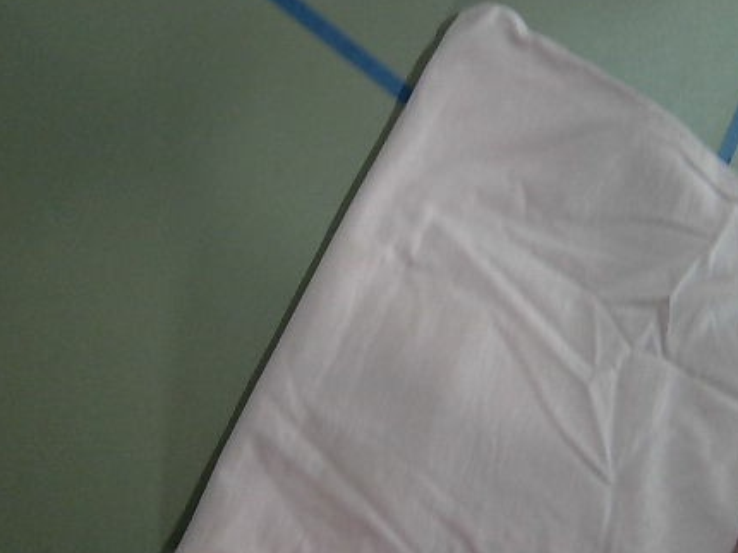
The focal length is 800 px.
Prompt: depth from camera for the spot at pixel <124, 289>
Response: about 32.2 centimeters

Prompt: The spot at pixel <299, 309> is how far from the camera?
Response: about 33.3 centimeters

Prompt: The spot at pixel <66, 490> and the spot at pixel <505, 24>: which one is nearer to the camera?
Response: the spot at pixel <66, 490>

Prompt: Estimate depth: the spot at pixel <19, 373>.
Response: about 30.4 centimeters

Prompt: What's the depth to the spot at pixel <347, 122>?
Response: about 36.3 centimeters

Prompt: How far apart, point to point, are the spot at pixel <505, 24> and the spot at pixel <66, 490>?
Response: about 28.2 centimeters

